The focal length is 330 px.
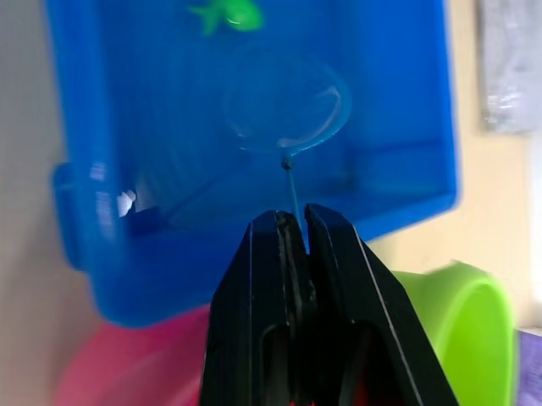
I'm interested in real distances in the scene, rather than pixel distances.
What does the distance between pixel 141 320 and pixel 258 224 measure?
43 millimetres

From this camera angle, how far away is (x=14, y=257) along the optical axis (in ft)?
0.374

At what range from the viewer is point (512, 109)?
361mm

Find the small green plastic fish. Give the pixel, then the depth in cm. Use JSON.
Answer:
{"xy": [226, 14], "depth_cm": 15.8}

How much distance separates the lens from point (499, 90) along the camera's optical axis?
0.346 m

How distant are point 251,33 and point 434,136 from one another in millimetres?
117

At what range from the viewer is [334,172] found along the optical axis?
20.5 centimetres

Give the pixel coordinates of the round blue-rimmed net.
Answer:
[288,106]

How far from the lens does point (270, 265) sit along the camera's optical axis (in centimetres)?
6.5

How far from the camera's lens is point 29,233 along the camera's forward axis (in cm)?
11.4

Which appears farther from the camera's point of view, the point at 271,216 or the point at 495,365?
the point at 495,365

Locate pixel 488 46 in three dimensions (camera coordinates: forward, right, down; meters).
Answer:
(0.337, 0.222, -0.157)

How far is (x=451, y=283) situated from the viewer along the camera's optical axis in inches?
6.23

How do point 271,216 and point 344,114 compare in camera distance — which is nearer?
point 271,216

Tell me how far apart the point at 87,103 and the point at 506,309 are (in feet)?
0.695

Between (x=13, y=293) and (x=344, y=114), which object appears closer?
(x=13, y=293)

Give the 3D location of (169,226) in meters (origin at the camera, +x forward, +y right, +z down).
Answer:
(0.149, -0.046, 0.012)

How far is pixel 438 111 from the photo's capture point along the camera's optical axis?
187 mm

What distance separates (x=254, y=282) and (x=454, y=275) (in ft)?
0.459
